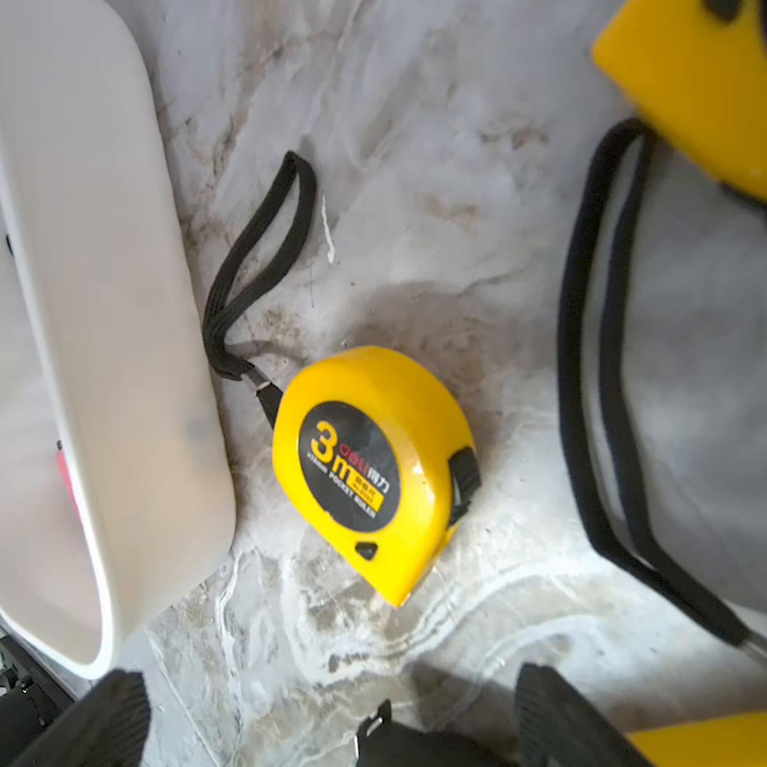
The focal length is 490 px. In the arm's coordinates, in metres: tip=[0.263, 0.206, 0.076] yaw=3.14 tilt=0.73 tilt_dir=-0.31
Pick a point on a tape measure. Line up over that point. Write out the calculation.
Tape measure: at (374, 460)
Where the gripper would land: (474, 558)
Offset right in the image ≈ -0.015 m
Offset up in the image ≈ 0.032 m
Image right, in the arm's axes = (cos(yaw), sin(yaw)) = (cos(3.14), sin(3.14)) = (-1.000, 0.002)
Image up, in the arm's axes = (-sin(yaw), cos(yaw)) = (-0.002, -1.000)
Move = offset right × image right + offset up × image up = -0.015 × (-1.000, 0.002) + 0.032 × (-0.002, -1.000) = (0.015, -0.032) m
New position = tip + move = (0.263, 0.206) + (0.015, -0.032) = (0.278, 0.174) m
Length of the move = √(0.015² + (-0.032)²) = 0.035 m
Lined up already (within 0.02 m)? 0.035 ≥ 0.02, so no
